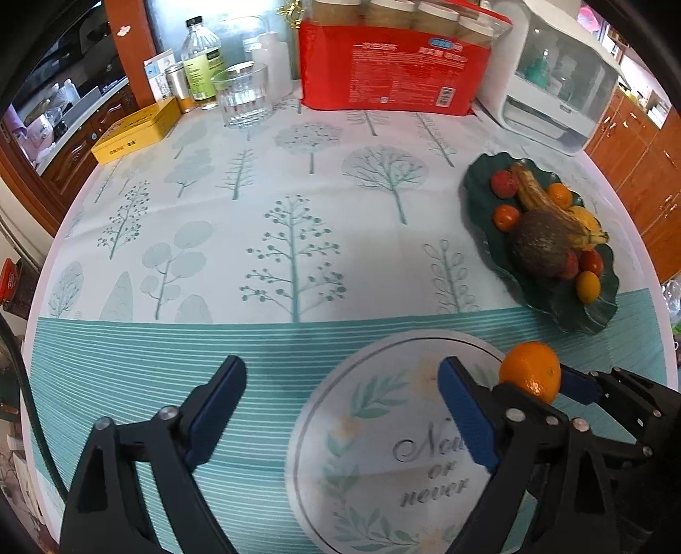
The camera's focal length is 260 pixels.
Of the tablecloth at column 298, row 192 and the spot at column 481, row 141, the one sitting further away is the spot at column 481, row 141.
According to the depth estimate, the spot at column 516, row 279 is 0.177 meters from the camera.
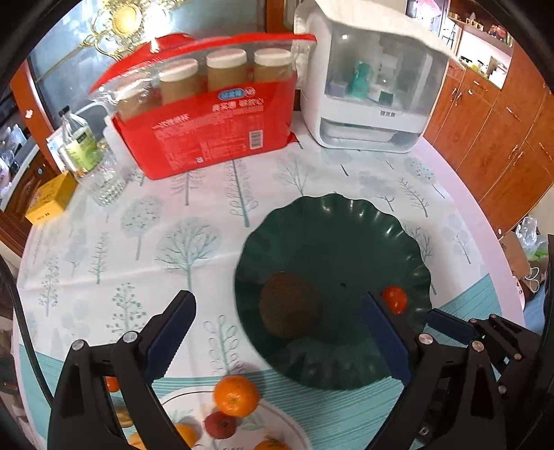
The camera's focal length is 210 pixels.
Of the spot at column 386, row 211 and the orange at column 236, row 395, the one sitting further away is the spot at column 386, row 211.
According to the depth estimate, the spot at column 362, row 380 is 0.167 meters from the camera.
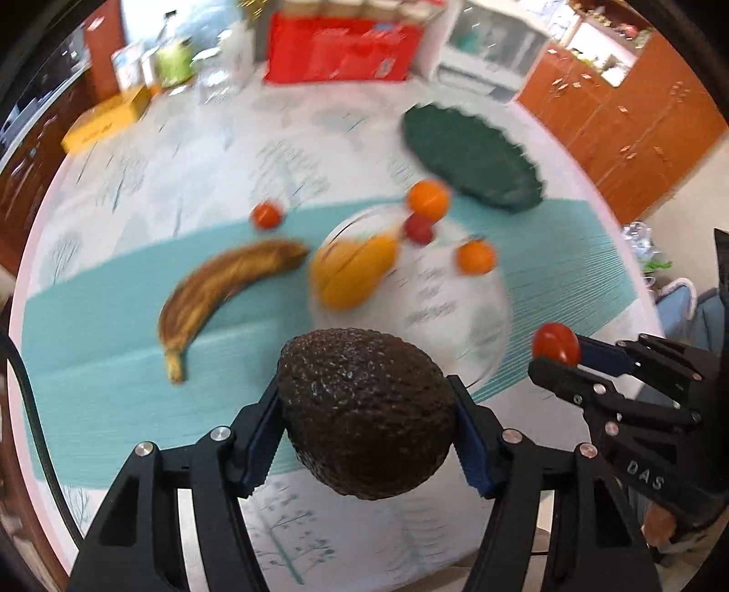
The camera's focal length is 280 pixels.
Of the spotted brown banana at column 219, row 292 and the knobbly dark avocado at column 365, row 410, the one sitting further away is the spotted brown banana.
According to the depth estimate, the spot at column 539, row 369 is 0.133 meters from the camera.
